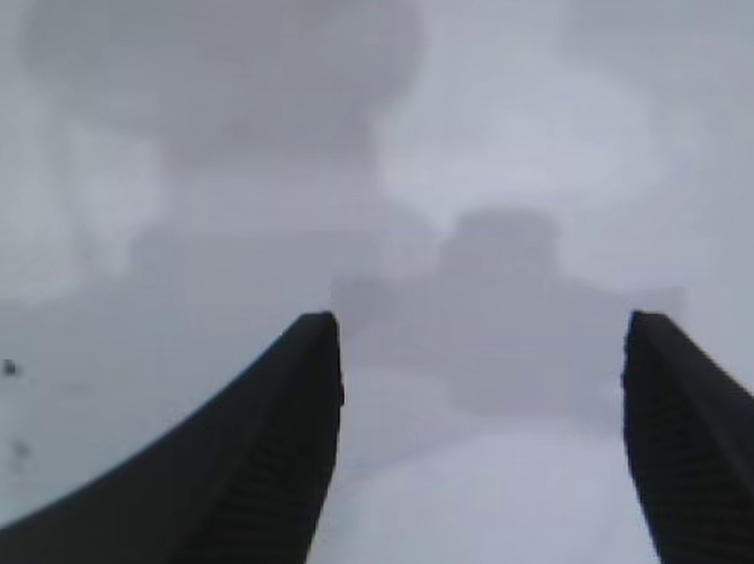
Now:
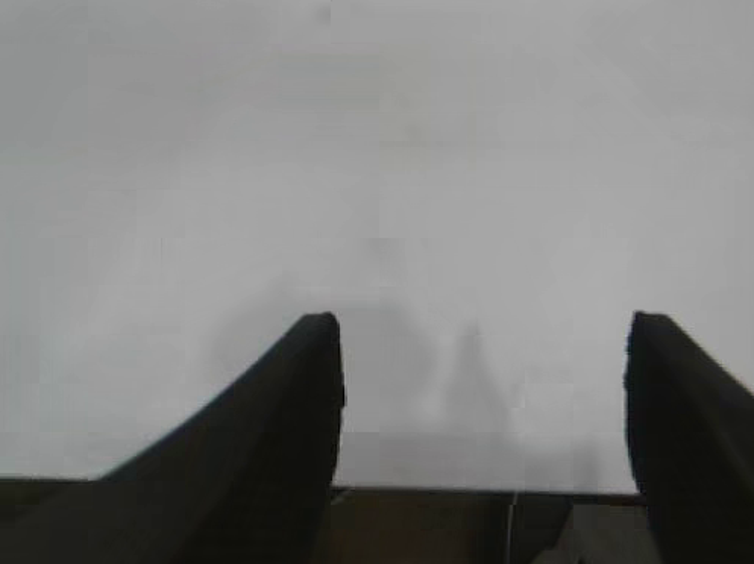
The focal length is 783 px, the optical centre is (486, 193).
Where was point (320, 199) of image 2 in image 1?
out of view
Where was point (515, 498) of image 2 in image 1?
out of view
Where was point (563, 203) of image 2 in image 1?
out of view
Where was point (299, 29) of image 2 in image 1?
out of view
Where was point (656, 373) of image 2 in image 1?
on the gripper
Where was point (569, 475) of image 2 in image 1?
out of view
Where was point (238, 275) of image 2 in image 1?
out of view
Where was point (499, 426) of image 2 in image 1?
out of view
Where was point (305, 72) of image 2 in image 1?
out of view
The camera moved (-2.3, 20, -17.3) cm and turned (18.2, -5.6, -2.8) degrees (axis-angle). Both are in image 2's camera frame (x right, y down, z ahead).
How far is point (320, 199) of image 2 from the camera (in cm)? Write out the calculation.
Match in image 1: out of view, so can't triangulate
Estimated depth ≈ 31.1 cm
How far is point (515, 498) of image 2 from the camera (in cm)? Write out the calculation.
Match in image 1: out of view, so can't triangulate
Estimated depth ≈ 28.6 cm
